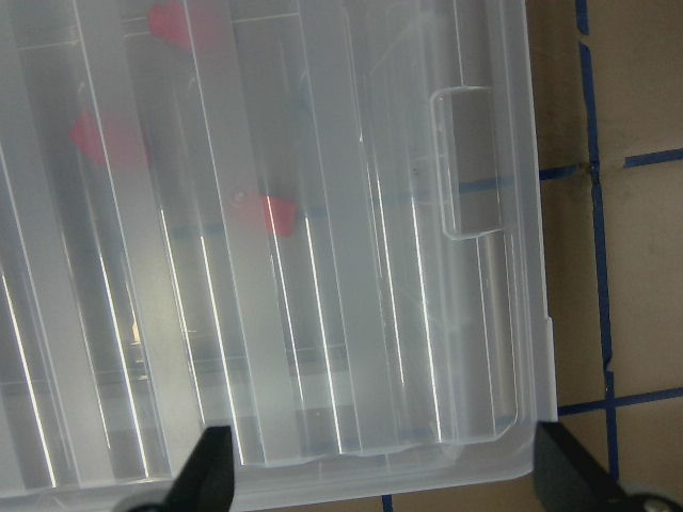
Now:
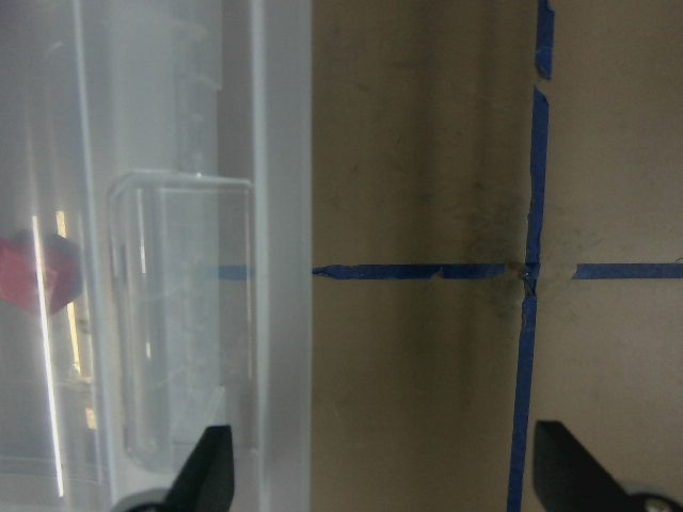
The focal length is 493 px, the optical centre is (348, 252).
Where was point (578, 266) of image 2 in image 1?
[626, 158]
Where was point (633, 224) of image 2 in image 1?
[658, 124]
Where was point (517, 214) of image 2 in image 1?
[579, 129]
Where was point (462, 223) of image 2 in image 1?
[543, 140]
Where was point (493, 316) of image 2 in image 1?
[572, 202]
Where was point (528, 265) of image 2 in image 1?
[592, 163]
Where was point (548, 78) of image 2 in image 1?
[587, 34]
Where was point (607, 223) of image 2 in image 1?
[641, 126]
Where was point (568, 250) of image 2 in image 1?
[617, 148]
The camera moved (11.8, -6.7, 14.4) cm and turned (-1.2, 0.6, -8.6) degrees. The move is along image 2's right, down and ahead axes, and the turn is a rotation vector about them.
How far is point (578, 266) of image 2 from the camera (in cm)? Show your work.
Same point in image 1: (626, 158)
Lens distortion: small
Corrected for the turn = (626, 158) rotated by (1.2, -0.6, 8.6) degrees = (632, 190)
Disparity in y = 190 − 266 = -76 px
Pixels from centre = 190 − 252 = -62 px
Depth = (focal length × move down − pixels from centre × move ahead) ÷ disparity = (493 × (-6.7) − (-62) × 14.4) ÷ (-76) = (-3303.1 − (-892.8)) ÷ (-76) = -2410.3 ÷ (-76) = 31.7 cm
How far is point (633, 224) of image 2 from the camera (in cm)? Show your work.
Same point in image 1: (658, 124)
Lens distortion: small
Corrected for the turn = (658, 124) rotated by (1.2, -0.6, 8.6) degrees = (669, 161)
Disparity in y = 161 − 224 = -63 px
Pixels from centre = 161 − 252 = -91 px
Depth = (focal length × move down − pixels from centre × move ahead) ÷ disparity = (493 × (-6.7) − (-91) × 14.4) ÷ (-63) = (-3303.1 − (-1310.4)) ÷ (-63) = -1992.7 ÷ (-63) = 31.6 cm
